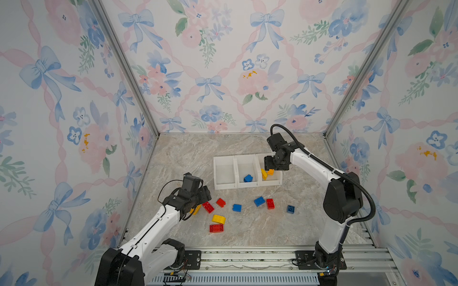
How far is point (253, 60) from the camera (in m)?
0.902
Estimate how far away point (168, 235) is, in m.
0.821
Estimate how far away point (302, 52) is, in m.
0.864
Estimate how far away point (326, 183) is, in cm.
53.0
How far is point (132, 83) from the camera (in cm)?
94.1
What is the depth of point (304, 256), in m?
0.759
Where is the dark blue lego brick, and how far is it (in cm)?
(290, 209), 87.9 cm
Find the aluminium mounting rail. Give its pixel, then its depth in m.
(218, 268), 0.741 m
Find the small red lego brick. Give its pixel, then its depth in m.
(221, 202), 0.918 m
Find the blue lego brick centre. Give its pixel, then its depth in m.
(236, 207), 0.908 m
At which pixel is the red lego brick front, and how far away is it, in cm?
(214, 228), 82.5 cm
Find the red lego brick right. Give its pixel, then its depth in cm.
(270, 206), 89.7 cm
